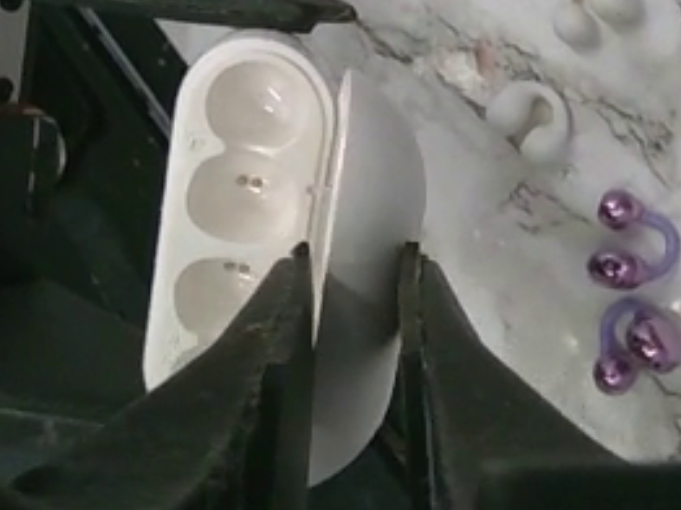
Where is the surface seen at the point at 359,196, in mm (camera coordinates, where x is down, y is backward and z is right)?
(-9, -154, 3)

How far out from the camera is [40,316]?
0.214m

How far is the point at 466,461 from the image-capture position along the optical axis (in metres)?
0.077

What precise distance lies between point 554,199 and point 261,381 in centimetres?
24.0

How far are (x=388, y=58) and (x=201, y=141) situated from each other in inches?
8.37

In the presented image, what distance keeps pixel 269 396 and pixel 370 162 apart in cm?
6.6

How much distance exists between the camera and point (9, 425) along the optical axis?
0.579 feet

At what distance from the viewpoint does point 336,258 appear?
0.497 feet

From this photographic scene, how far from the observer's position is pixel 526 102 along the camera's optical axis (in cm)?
32.4

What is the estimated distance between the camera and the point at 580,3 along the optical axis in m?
0.312

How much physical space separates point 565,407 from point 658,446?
31 millimetres

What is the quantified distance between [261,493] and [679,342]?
24.1 centimetres

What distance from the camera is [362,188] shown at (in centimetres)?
15.4

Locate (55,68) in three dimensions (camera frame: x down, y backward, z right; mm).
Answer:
(-83, -454, -126)

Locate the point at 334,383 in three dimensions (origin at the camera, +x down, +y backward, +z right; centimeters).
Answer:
(1.8, -15.3, -0.1)

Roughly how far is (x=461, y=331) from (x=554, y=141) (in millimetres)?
218

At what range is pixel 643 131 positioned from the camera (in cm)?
30.7

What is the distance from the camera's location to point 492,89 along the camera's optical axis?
13.25 inches
